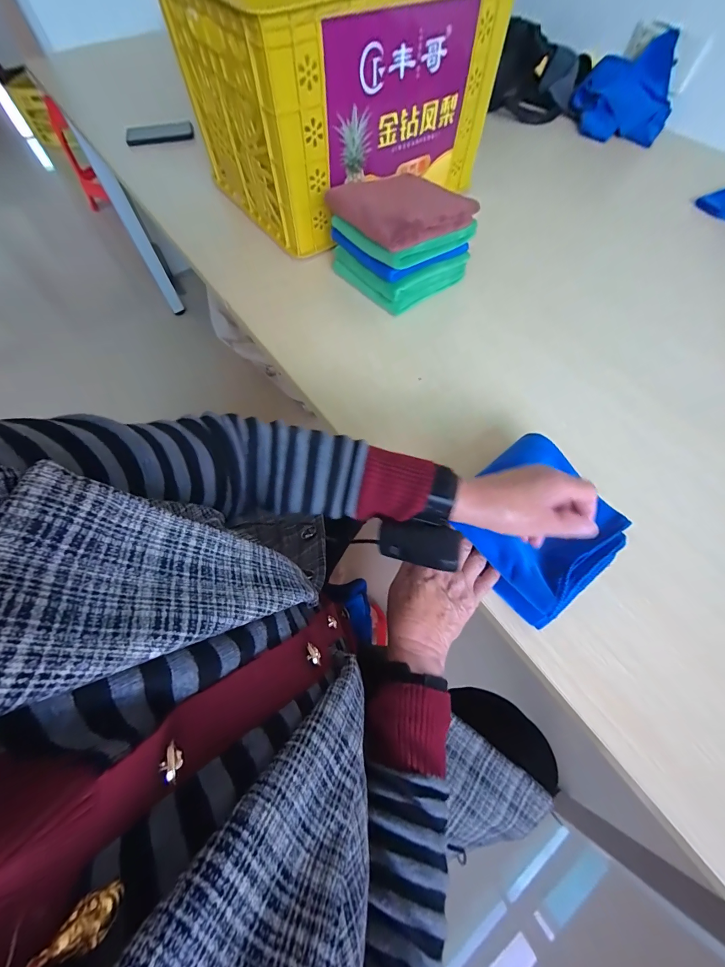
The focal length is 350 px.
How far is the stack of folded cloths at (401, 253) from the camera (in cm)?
56.6
